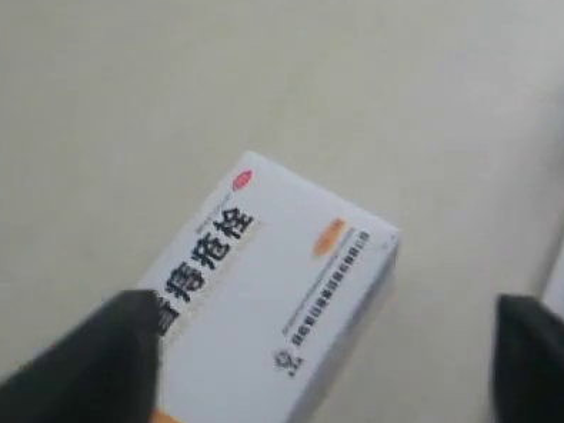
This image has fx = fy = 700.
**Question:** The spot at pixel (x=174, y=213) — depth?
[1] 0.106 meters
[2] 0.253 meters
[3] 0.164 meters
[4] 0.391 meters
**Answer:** [2] 0.253 meters

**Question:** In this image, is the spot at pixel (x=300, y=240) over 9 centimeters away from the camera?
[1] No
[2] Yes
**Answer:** [2] Yes

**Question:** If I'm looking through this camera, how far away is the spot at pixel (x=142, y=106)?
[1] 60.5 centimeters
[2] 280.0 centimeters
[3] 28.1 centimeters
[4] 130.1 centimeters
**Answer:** [3] 28.1 centimeters

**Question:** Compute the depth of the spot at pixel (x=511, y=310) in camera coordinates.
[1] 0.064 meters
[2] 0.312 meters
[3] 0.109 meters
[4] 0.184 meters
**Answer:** [3] 0.109 meters

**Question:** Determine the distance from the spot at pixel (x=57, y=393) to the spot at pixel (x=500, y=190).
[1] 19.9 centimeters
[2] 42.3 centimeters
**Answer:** [1] 19.9 centimeters

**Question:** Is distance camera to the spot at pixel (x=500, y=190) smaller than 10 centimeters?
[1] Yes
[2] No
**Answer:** [2] No

